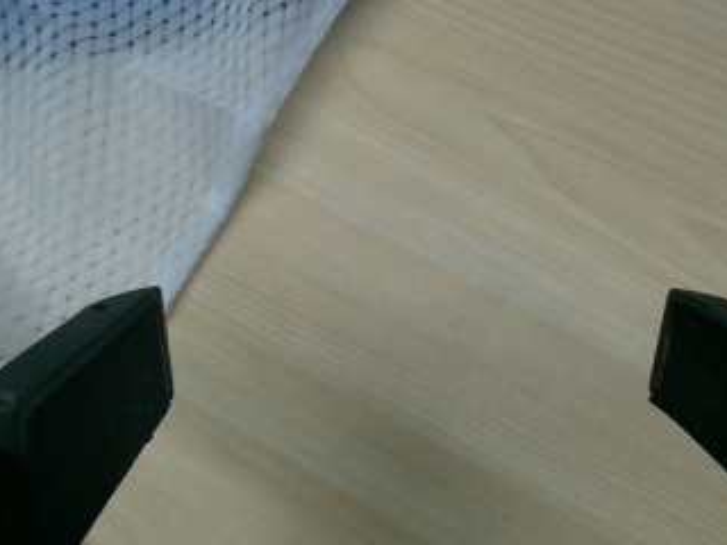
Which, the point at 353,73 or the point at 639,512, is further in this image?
the point at 353,73

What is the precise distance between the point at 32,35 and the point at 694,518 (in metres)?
0.29

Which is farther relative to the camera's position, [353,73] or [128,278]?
[353,73]

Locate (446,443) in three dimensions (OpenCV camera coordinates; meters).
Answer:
(0.027, 0.056, 0.161)

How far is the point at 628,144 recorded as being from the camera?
208 millimetres

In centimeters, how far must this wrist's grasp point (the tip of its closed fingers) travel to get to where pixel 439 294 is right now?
6.9

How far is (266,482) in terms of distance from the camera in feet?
0.51

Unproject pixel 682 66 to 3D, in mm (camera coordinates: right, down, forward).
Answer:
(147, -95, 225)

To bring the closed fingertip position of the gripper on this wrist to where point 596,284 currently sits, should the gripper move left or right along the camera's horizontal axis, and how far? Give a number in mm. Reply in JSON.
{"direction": "right", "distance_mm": 78}

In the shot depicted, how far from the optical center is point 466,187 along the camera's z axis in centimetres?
19.5

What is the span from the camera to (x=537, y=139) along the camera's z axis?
0.674ft

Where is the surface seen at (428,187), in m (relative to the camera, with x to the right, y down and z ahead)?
(0.025, -0.033, 0.194)

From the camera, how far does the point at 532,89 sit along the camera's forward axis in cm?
21.4

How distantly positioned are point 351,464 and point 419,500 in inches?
0.95

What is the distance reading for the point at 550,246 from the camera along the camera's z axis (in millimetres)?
189

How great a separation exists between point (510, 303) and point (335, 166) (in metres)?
0.09

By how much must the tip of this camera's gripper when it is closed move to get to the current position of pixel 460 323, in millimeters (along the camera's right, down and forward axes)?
(25, 12, 63)

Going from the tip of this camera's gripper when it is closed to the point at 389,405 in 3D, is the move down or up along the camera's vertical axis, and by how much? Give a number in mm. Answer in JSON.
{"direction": "down", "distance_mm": 38}

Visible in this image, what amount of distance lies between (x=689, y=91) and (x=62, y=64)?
0.860ft

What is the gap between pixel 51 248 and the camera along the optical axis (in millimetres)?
173

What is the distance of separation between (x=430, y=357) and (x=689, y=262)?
11.0 cm

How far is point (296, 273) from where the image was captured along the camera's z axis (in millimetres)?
178

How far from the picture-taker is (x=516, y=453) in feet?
0.53

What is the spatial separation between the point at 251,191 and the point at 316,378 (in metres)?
0.07

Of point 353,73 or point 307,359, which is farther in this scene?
point 353,73
